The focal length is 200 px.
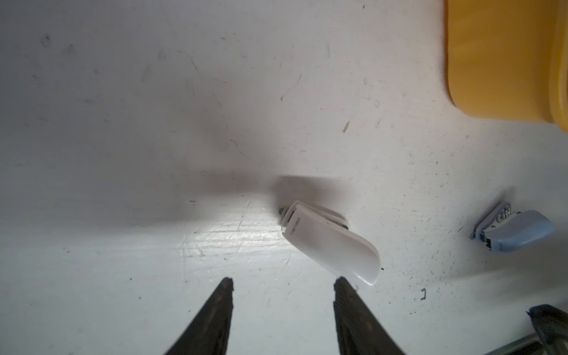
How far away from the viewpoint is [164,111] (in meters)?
0.105

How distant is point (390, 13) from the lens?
13.4 cm

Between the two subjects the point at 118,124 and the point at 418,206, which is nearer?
the point at 118,124

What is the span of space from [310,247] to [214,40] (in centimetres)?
11.9

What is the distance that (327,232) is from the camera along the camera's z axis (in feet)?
0.383

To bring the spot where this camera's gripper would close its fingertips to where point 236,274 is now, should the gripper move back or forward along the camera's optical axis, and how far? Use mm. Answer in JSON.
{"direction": "forward", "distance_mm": 46}

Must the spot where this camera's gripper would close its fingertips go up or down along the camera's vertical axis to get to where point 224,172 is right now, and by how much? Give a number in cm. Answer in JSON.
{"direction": "up", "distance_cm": 5.1}

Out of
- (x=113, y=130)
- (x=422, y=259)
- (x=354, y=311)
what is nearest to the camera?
(x=354, y=311)

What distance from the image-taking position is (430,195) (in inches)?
7.37

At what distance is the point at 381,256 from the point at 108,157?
8.38 inches

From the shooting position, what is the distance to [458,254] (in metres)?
0.226

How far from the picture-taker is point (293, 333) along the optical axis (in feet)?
0.557

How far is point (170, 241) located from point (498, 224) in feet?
1.043

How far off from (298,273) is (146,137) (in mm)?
135

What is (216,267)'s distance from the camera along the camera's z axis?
13.4 cm

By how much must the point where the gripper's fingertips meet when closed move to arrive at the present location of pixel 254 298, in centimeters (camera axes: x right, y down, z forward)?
(-2.1, 3.7, 5.6)

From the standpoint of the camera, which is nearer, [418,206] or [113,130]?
[113,130]

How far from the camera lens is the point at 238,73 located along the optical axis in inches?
4.43

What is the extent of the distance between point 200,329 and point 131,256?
7.9cm

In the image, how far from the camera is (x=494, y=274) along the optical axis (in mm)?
265

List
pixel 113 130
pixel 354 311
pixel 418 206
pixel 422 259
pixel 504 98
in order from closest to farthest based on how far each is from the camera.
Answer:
1. pixel 354 311
2. pixel 113 130
3. pixel 504 98
4. pixel 418 206
5. pixel 422 259

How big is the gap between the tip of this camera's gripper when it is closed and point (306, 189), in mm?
66

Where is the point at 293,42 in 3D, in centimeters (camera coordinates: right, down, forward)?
(0.7, -7.2, 11.8)

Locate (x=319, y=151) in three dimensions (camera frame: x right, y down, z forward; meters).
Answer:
(0.025, -0.014, 0.139)

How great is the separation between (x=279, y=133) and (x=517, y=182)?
0.985 ft

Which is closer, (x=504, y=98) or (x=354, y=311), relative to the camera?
(x=354, y=311)

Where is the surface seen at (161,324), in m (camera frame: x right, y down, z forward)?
(-0.079, 0.092, 0.130)
